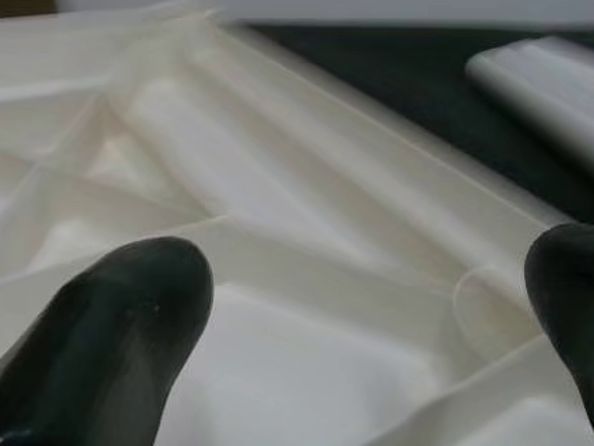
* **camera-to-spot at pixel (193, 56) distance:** 437 mm
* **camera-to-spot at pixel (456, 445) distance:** 189 mm
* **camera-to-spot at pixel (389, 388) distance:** 216 mm
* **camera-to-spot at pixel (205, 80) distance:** 426 mm
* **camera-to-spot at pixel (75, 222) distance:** 284 mm
